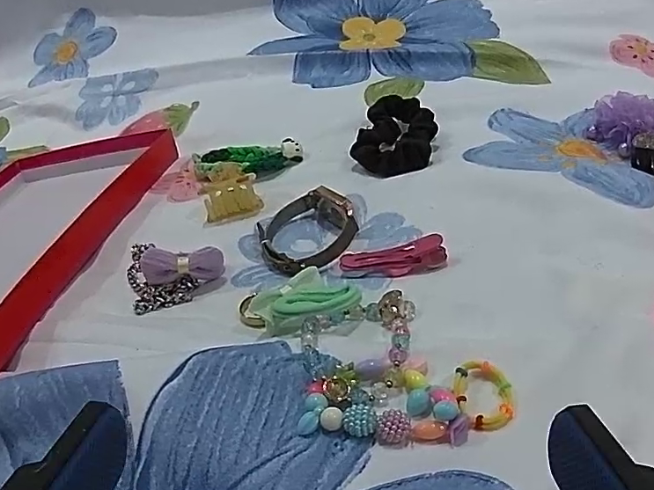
**Measured horizontally, which is nearer the left border of the photo: the black scrunchie at (393, 135) or the purple bow at (178, 267)?**
the purple bow

**To slide the purple bow at (178, 267) toward the centre of the photo, which side of it should I push, right or left?**
left

